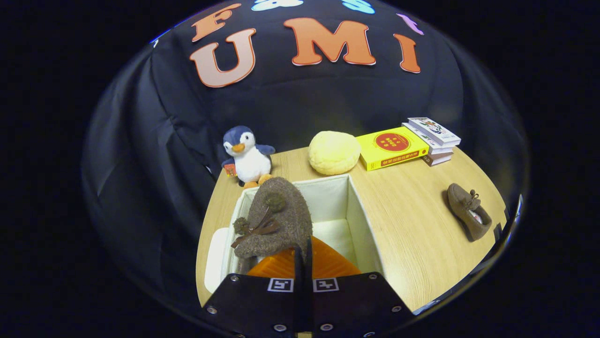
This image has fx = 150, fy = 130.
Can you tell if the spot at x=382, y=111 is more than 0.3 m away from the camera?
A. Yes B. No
A.
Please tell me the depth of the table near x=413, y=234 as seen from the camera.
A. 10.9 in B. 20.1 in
A.
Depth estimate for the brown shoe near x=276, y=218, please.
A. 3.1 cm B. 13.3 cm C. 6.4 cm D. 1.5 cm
B.
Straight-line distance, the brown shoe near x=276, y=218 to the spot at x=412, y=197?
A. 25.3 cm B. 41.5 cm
B.
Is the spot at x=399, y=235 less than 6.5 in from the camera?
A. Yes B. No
B.
